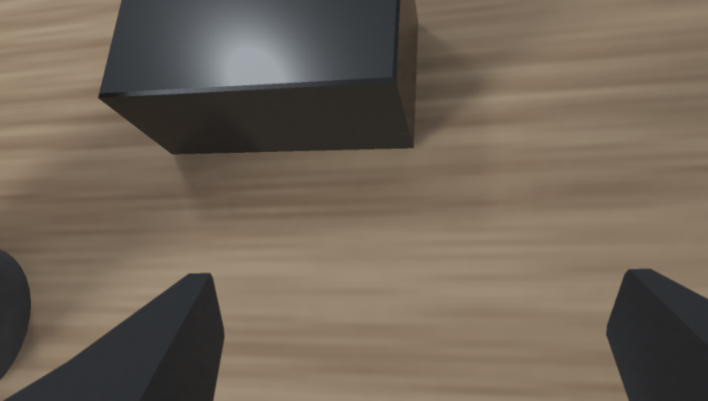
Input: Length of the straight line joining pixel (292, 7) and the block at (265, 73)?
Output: 0.020 metres
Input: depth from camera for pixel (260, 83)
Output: 0.131 metres
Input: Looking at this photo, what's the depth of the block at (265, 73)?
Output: 0.131 metres
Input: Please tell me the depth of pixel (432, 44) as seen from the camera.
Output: 0.169 metres
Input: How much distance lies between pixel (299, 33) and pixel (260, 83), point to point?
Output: 0.016 metres
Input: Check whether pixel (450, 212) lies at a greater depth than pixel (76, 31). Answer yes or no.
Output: No
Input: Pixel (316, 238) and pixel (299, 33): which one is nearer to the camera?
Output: Pixel (299, 33)
